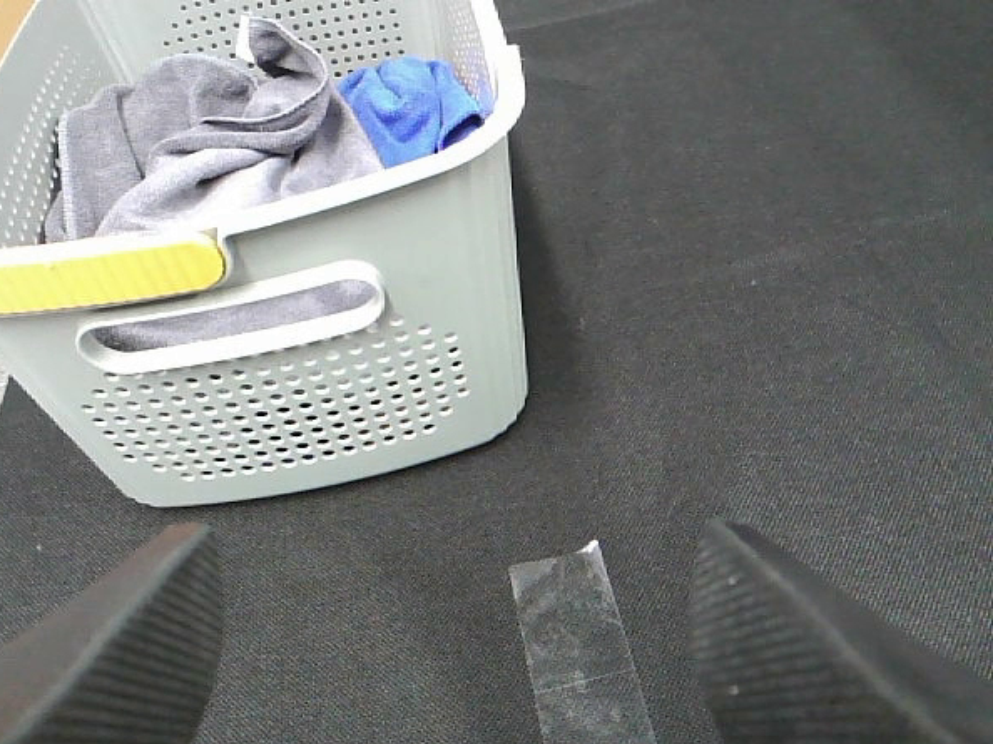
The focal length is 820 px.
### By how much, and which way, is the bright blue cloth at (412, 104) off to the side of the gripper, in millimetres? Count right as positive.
-20

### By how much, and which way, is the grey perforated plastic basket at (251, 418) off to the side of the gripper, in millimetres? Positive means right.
-90

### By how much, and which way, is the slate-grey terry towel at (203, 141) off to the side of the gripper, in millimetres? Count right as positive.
-141

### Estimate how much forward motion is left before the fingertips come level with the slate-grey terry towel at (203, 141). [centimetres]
39.7

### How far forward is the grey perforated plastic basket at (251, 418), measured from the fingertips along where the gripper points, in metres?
0.246

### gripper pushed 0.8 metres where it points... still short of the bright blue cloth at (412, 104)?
no

